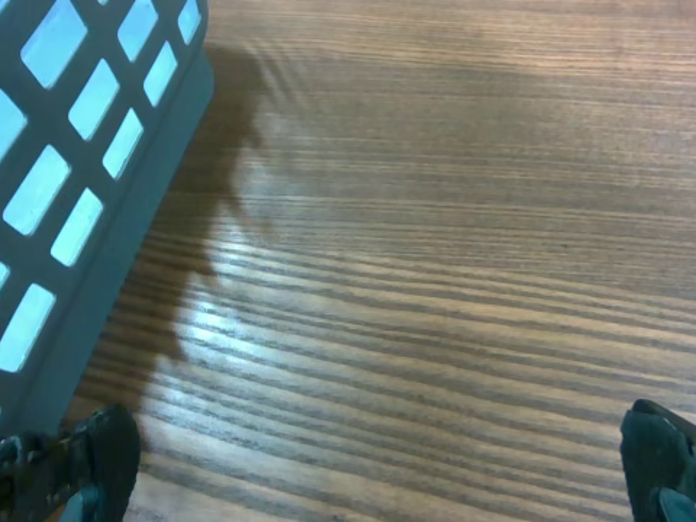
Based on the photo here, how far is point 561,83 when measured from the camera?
23.6cm

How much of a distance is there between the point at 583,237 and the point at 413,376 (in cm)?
9.6

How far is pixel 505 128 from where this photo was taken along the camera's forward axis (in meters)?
0.227

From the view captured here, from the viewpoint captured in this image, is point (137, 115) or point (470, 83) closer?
point (137, 115)

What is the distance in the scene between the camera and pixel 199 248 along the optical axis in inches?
8.59

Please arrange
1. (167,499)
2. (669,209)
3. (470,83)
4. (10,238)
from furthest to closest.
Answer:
(470,83), (669,209), (167,499), (10,238)

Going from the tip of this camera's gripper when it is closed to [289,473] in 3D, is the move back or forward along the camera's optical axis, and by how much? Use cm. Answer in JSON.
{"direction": "forward", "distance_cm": 7.7}

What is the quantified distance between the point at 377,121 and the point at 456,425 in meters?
0.150

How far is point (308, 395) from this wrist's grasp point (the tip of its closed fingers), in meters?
0.093

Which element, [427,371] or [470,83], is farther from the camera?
[470,83]

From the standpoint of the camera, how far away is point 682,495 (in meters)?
0.070

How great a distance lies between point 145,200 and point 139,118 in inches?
1.56

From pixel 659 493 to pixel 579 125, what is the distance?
19.1cm

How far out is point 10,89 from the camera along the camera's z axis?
0.127 metres

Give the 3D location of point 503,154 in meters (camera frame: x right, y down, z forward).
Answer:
(0.075, -0.051, 0.221)

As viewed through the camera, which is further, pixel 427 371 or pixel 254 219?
pixel 254 219

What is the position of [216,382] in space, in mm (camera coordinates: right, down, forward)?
(-52, 48, 190)

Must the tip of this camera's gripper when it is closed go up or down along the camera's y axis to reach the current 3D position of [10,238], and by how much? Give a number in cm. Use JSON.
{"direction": "up", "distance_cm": 4.0}

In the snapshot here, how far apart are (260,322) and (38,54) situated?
0.115 meters

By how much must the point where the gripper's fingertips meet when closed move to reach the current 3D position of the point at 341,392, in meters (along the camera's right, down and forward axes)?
(-0.008, 0.017, 0.087)

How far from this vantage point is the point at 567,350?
0.583 feet

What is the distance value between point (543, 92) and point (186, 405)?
222 millimetres

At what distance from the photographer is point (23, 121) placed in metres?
0.134

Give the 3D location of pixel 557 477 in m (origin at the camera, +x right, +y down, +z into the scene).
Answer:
(0.074, 0.076, 0.159)

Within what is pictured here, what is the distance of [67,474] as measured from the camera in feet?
0.249

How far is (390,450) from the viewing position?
17.1 cm

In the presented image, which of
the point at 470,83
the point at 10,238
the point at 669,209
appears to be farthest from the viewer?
the point at 470,83
